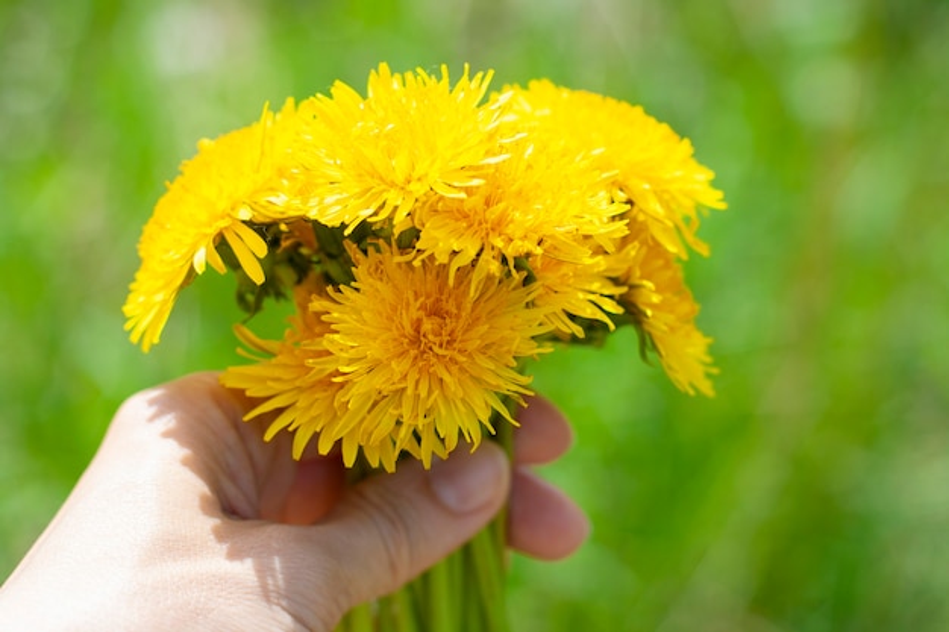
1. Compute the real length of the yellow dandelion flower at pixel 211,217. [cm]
about 5.2 cm
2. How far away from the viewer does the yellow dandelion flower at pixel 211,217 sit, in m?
about 0.260 m
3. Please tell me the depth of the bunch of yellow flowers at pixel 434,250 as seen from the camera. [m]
about 0.241 m
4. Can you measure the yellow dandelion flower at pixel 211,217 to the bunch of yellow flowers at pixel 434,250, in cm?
about 4.6 cm
